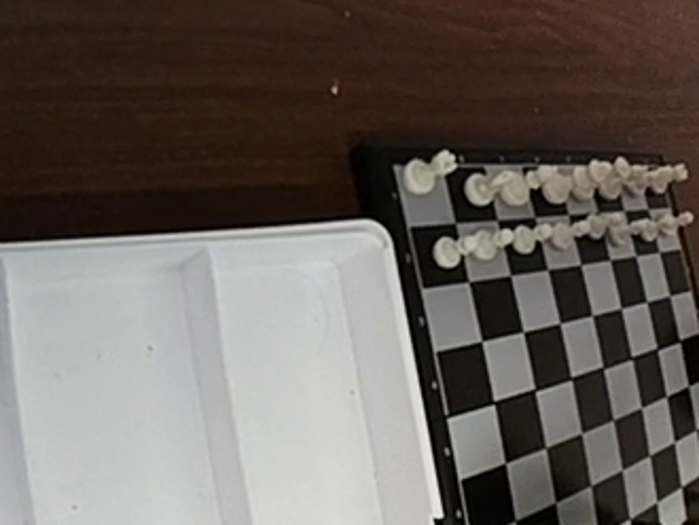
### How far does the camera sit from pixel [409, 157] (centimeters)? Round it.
about 37 cm

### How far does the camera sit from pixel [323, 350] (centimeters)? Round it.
about 33 cm

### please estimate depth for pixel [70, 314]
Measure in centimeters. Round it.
about 27 cm

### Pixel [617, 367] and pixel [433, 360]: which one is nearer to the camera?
pixel [433, 360]

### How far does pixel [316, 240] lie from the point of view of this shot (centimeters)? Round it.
about 31 cm

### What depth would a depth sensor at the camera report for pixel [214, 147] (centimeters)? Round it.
about 33 cm

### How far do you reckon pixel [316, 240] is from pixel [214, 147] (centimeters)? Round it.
about 7 cm

